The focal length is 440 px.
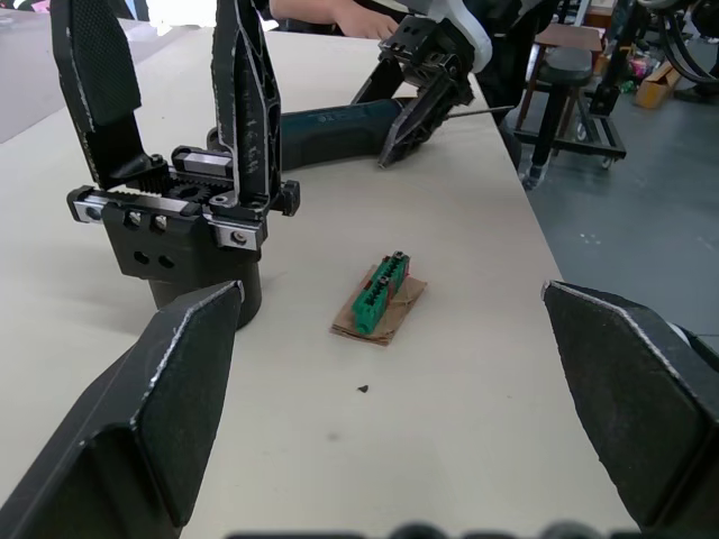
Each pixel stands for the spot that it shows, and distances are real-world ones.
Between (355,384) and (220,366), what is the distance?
0.325 ft

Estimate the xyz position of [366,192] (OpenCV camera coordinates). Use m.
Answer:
(0.005, -0.050, 0.304)

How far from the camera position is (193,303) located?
0.082 meters

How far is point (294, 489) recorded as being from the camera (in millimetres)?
144

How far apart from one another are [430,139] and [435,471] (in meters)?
0.293

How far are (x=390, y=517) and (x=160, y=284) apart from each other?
125 mm

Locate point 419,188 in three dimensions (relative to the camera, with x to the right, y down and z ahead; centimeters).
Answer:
(4.2, -5.5, 31.2)

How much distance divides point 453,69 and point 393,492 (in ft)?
0.912

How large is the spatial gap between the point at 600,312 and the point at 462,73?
0.287 meters

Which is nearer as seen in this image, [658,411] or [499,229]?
[658,411]

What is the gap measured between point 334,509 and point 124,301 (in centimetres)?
13.7

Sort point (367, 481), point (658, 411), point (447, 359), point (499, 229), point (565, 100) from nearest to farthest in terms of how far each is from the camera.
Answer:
1. point (658, 411)
2. point (367, 481)
3. point (447, 359)
4. point (499, 229)
5. point (565, 100)

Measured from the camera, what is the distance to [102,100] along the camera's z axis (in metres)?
0.154

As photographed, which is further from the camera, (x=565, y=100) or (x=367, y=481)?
(x=565, y=100)

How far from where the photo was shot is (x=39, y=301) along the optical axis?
0.203m

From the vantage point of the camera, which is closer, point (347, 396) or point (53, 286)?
point (347, 396)

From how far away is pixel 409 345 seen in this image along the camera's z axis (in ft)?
0.649

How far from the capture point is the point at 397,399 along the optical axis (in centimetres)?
17.5

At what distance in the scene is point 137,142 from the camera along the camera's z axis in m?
0.180

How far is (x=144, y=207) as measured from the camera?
0.157 metres

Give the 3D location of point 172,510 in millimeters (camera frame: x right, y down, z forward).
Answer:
(-29, 37, 67)

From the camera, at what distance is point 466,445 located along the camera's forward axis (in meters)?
0.160

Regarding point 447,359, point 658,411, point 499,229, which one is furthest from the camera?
point 499,229
